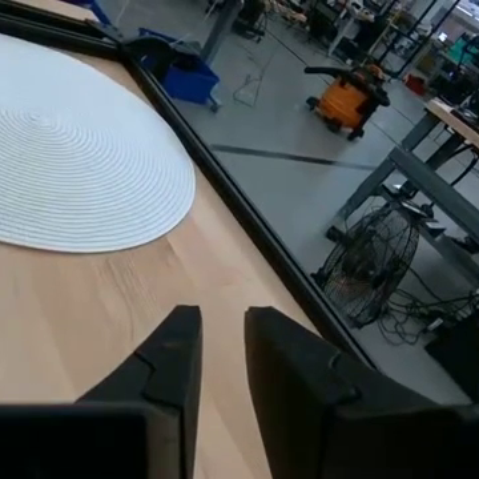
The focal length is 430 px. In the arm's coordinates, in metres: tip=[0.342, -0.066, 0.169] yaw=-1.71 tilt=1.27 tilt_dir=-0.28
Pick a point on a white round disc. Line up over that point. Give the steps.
White round disc: pixel (5, 135)
Spot straight below the gripper: below the picture
Offset right in the picture ≈ -0.122 m
Offset up in the picture ≈ 0.309 m
Picture right, in the arm's axes = (cos(yaw), sin(yaw)) = (cos(-1.71), sin(-1.71)) = (-0.139, -0.990)
Picture up, in the arm's axes = (-sin(yaw), cos(yaw)) = (0.990, -0.139)
Move = offset right × picture right + offset up × picture up = -0.122 × (-0.139, -0.990) + 0.309 × (0.990, -0.139) = (0.323, 0.078) m
Target = tip + move = (0.342, -0.066) + (0.323, 0.078) = (0.665, 0.012) m
Length of the move = √(0.323² + 0.078²) = 0.332 m
Already lined up (within 0.02 m)? 0.332 ≥ 0.02, so no
